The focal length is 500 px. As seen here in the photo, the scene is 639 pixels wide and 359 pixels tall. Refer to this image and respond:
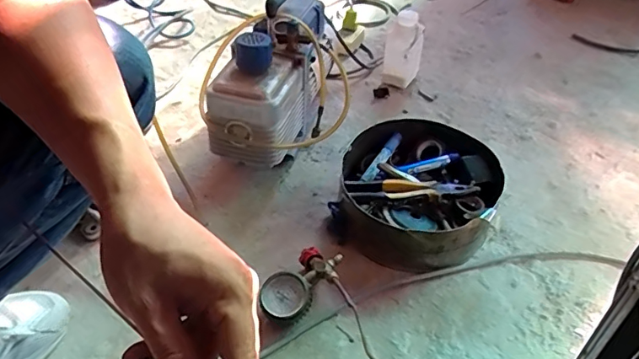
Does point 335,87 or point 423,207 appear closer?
point 423,207

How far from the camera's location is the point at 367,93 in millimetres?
1075

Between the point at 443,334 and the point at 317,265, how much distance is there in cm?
18.8

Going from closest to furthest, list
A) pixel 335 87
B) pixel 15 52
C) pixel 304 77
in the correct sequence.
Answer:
1. pixel 15 52
2. pixel 304 77
3. pixel 335 87

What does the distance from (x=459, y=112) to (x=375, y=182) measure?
390mm

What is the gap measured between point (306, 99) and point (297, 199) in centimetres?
18.9

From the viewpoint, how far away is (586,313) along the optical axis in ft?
2.19

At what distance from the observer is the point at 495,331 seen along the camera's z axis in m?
0.65

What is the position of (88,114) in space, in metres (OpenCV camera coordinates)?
(-0.151, -0.043, 0.328)

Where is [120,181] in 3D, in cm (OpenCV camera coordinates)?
(-12.0, 0.1, 30.3)

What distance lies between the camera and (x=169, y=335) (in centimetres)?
27.7

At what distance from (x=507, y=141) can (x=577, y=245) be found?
261 mm

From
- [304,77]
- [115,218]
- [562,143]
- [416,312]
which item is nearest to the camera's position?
[115,218]

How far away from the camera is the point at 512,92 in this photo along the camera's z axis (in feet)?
3.50

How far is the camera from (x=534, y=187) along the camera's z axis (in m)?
0.86

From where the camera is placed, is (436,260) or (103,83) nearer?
(103,83)

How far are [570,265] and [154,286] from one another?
0.65 m

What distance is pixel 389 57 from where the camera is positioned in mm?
1060

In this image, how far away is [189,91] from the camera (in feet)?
3.44

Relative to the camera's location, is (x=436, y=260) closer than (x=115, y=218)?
No

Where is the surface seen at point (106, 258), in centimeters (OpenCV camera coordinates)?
(-12.4, 4.6, 29.1)

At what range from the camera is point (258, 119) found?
2.473 feet

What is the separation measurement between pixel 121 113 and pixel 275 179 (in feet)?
1.73
